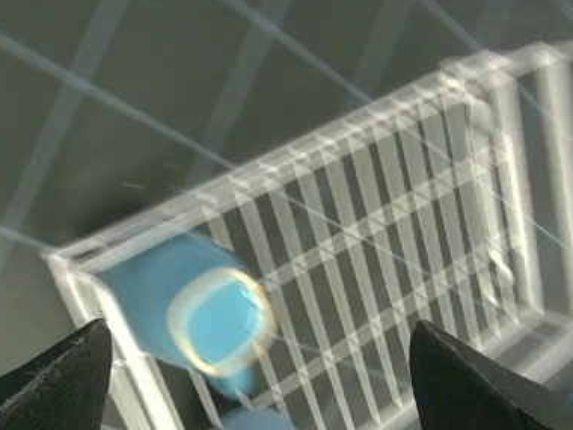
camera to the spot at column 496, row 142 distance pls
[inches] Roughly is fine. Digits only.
24
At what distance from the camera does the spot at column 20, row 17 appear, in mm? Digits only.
368
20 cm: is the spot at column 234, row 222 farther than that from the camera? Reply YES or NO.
YES.
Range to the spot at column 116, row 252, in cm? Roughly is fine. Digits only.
33
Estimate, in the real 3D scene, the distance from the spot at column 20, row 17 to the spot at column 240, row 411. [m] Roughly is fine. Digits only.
0.33
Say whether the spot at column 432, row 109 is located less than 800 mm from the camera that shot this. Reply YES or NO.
YES.
